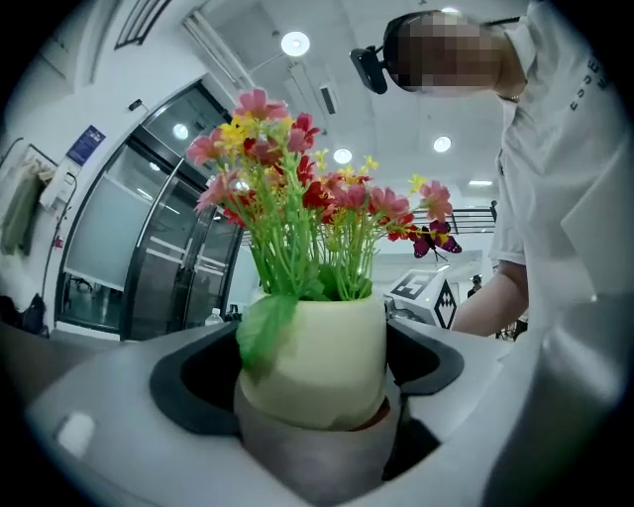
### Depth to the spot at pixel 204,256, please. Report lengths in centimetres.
Roughly 218 centimetres from the viewpoint.

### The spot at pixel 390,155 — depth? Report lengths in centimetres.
Looks like 399 centimetres.

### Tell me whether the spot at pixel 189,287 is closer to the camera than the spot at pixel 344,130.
Yep

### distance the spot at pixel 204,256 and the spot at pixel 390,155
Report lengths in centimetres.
About 552 centimetres.

